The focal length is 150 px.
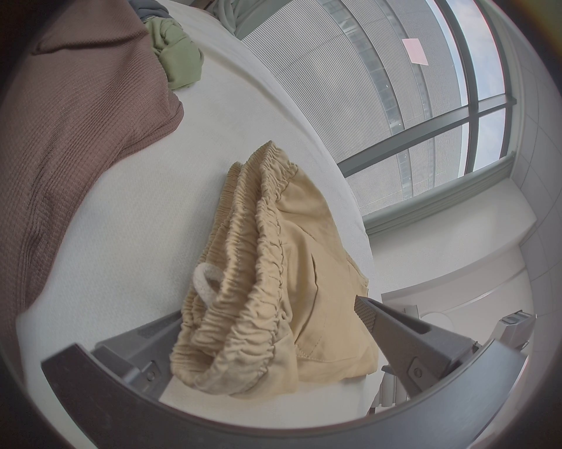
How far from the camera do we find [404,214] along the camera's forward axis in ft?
4.955

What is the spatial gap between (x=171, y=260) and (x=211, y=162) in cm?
9.3

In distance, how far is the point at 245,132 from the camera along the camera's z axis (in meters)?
0.187

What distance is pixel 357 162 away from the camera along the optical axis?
1215 mm

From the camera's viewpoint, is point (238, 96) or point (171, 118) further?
point (238, 96)

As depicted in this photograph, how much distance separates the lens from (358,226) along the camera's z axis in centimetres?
82.2

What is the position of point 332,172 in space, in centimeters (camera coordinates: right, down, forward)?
(26.1, -26.5, 71.4)

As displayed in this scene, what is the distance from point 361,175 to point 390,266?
117.7 centimetres

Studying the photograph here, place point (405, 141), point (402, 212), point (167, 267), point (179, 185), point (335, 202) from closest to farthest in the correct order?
point (167, 267) < point (179, 185) < point (335, 202) < point (405, 141) < point (402, 212)

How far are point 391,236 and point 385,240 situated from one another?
10.1 cm

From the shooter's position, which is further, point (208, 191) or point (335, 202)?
point (335, 202)

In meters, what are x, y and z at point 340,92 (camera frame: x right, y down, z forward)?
(0.409, -0.911, 0.788)

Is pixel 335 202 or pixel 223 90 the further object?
pixel 335 202

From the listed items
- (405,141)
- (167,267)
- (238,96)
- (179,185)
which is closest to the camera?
(167,267)

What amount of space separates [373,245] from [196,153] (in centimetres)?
218.8

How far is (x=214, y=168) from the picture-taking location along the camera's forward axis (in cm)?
12.6

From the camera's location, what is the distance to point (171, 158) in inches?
3.72

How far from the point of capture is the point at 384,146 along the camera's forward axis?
108.7cm

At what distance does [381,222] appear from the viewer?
65.19 inches

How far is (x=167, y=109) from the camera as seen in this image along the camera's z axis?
0.081 metres

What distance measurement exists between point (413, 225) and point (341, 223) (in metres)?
1.913

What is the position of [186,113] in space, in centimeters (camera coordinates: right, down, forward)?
(-9.5, -11.2, 11.5)
